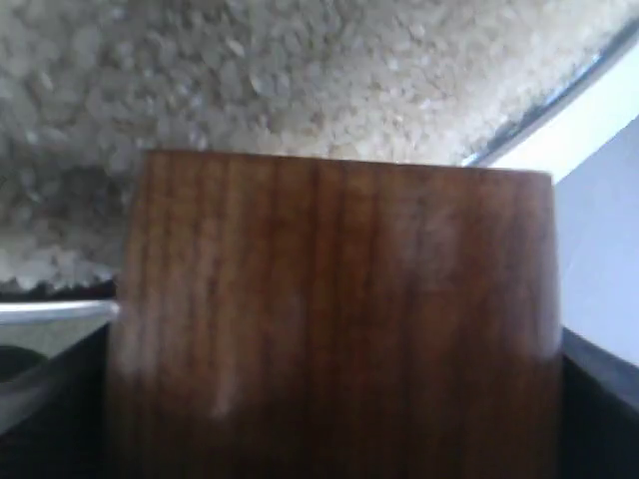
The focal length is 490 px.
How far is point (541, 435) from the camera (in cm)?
7.7
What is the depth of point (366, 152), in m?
0.141
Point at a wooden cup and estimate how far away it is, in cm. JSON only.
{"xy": [335, 319], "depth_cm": 6.9}
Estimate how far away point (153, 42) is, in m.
0.098
